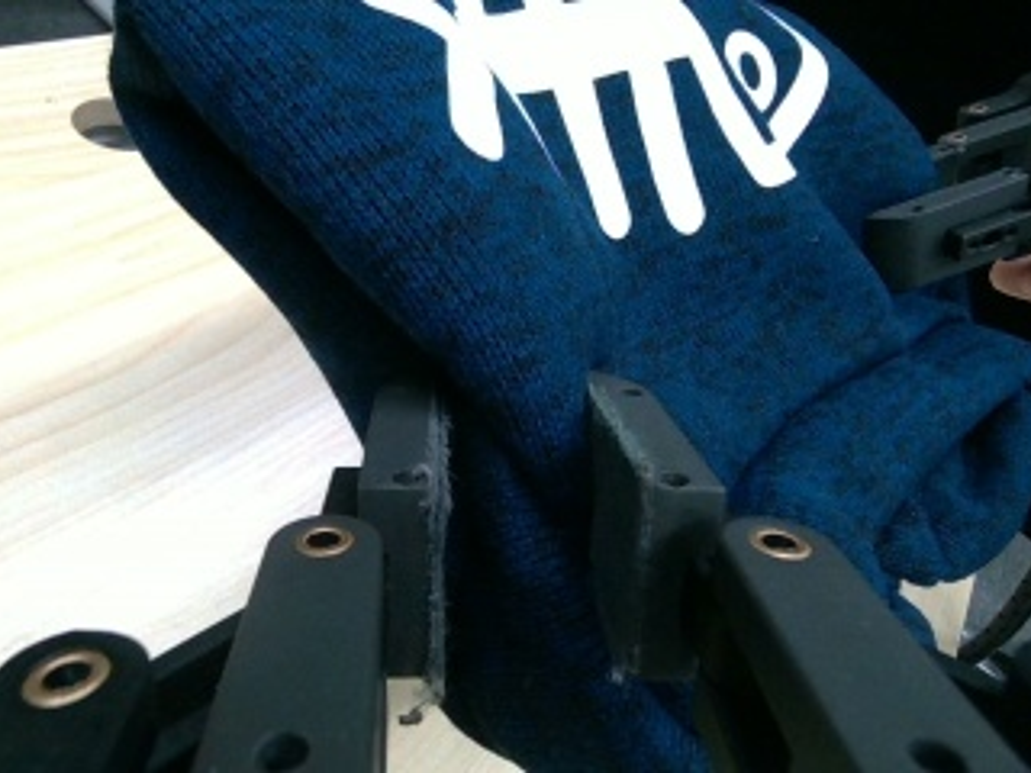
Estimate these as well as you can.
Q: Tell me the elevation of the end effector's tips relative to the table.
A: 17.3 cm
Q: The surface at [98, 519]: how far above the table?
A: 0.0 cm
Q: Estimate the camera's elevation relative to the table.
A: 25.7 cm
